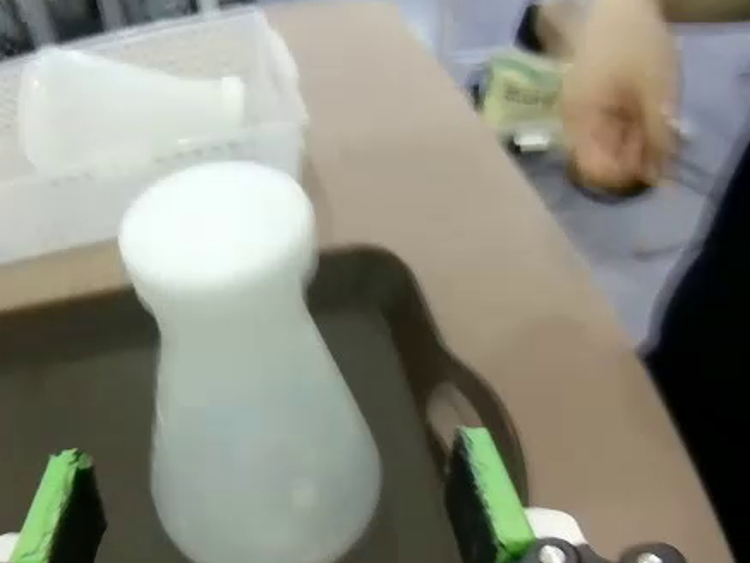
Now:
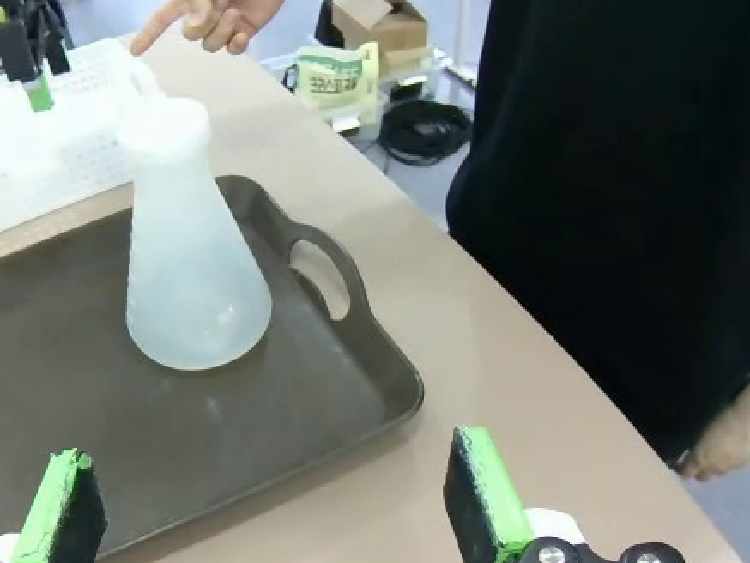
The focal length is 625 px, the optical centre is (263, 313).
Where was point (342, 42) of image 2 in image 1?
[543, 51]
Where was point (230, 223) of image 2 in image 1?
[330, 403]
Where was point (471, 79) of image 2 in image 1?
[671, 118]
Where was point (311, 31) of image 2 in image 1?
[511, 33]
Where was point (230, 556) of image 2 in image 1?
out of view
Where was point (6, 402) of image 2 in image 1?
out of view
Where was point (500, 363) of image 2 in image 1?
out of view
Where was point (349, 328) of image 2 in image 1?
hidden
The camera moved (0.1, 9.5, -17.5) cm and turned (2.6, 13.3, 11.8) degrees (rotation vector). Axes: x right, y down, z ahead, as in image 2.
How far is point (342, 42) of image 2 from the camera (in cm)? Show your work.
Match in image 1: (543, 51)
Lens distortion: too large to triangulate
Estimated depth ≈ 227.6 cm
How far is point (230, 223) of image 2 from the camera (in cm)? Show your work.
Match in image 1: (330, 403)
Lens distortion: small
Without the rotation = (330, 403) rotated by (-2.6, -13.3, -11.8) degrees = (205, 431)
Parallax in y = 431 − 223 = 208 px
Pixels from centre = 431 − 313 = 118 px
Depth = (focal length × move down − pixels from centre × move ahead) ÷ parallax = (625 × 9.5 − 118 × (-17.5)) ÷ 208 = (5937.5 − (-2065)) ÷ 208 = 8002.5 ÷ 208 = 38.5 cm
